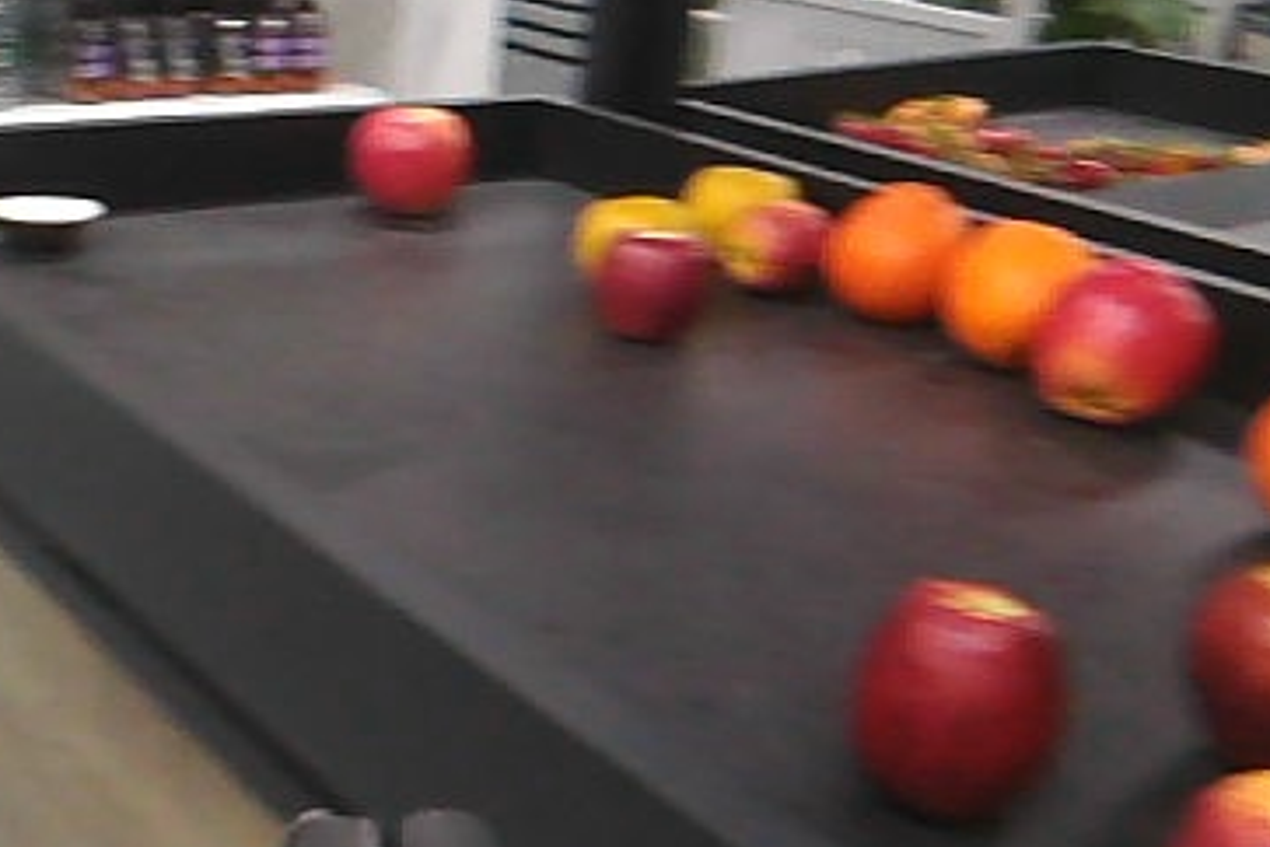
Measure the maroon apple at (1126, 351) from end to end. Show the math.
True size ≈ 9.2 cm
Edges: (1066, 291), (1177, 402)
Size in the image = √((1177 − 1066)² + (402 − 291)²) = 157 px
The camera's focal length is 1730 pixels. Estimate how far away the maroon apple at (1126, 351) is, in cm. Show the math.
Depth = focal length × true size / size in the image = 1730 × 9.2 / 157 = 101.4 cm
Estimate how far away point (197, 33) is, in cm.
327.4
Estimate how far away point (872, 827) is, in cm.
63.3
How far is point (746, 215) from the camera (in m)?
1.280
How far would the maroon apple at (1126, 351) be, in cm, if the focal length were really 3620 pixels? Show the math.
Depth = focal length × true size / size in the image = 3620 × 9.2 / 157 = 212.1 cm
